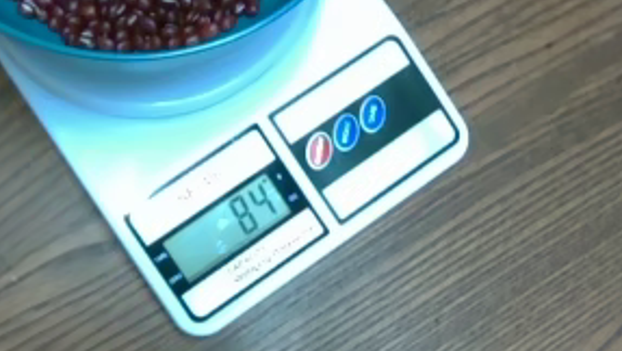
[request] Is it more than 55 cm from the camera to the display at (237, 219)?
(A) No (B) Yes
[reply] A
[request] What depth would a depth sensor at the camera report for point (415, 68)?
(A) 15 cm (B) 7 cm (C) 31 cm (D) 3 cm
[reply] C
[request] Looking at this photo, what's the depth of point (360, 115)?
(A) 8 cm (B) 16 cm (C) 60 cm (D) 31 cm
[reply] D
[request] From where this photo was taken, how far away is point (237, 326)?
(A) 30 cm (B) 57 cm (C) 107 cm (D) 16 cm
[reply] A
[request] How far does point (263, 211) lie from the point of view of this shot?
(A) 3 cm (B) 6 cm (C) 29 cm (D) 14 cm
[reply] C
[request] Checking: how far is point (560, 204) from my camera right now?
(A) 17 cm (B) 33 cm
[reply] B
[request] I want to know how far point (399, 111) is from the camera.
(A) 18 cm (B) 52 cm (C) 31 cm (D) 88 cm
[reply] C
[request] Let me know the depth of point (434, 150).
(A) 19 cm (B) 50 cm (C) 31 cm
[reply] C
